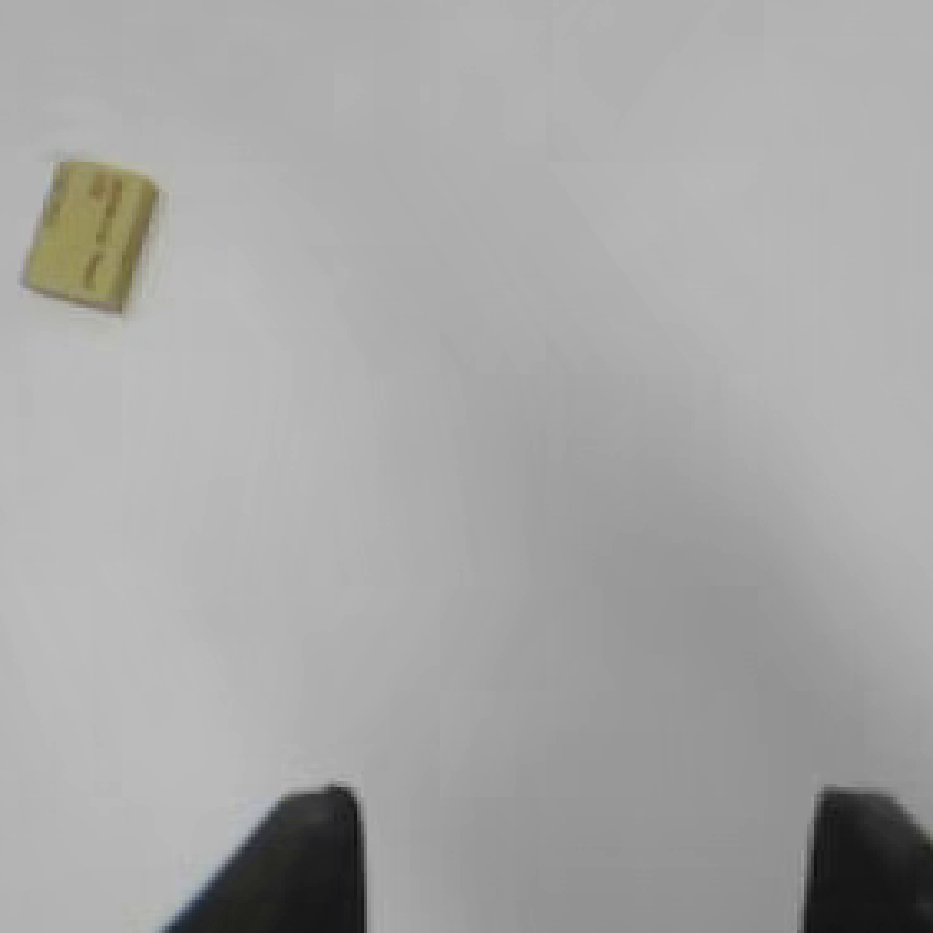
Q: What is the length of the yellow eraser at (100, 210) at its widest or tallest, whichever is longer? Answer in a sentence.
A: The actual length of the yellow eraser at (100, 210) is close to 3.2 cm.
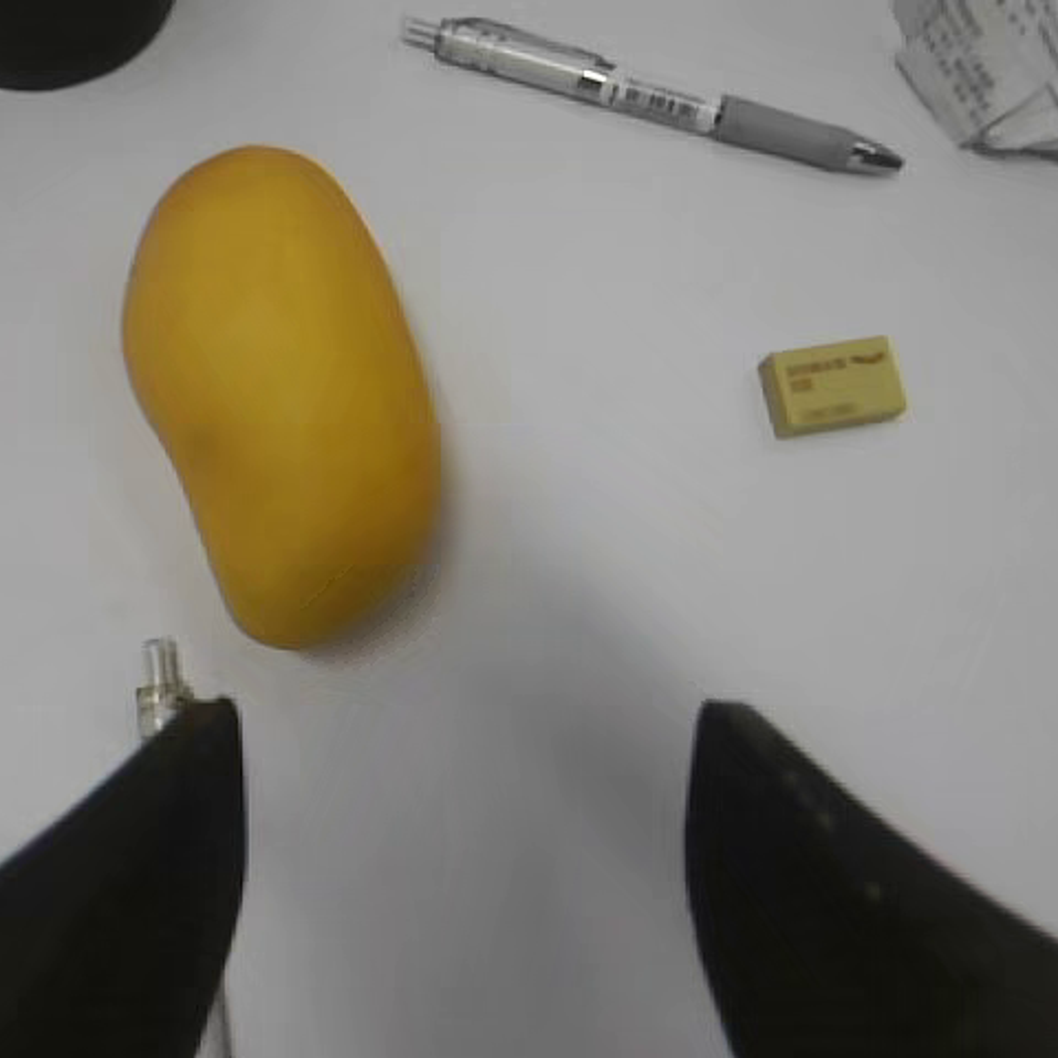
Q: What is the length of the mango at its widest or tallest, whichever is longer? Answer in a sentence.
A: The actual length of the mango is close to 10.8 cm.
